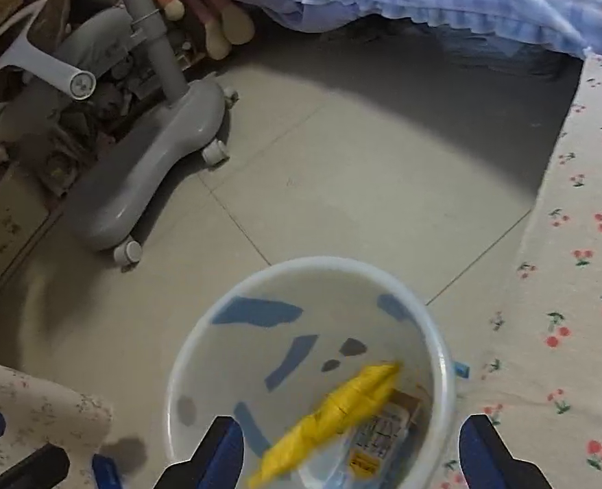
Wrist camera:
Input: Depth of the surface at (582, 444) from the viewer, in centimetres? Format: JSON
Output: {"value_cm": 13.6}
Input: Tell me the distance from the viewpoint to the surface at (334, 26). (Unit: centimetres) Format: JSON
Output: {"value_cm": 94.6}
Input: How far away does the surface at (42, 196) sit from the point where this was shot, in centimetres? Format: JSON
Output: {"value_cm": 140.4}
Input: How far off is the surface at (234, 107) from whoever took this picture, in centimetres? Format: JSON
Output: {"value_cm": 119.8}
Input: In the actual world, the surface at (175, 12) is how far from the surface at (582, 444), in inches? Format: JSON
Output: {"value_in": 60.3}
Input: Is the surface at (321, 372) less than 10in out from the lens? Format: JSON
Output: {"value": false}
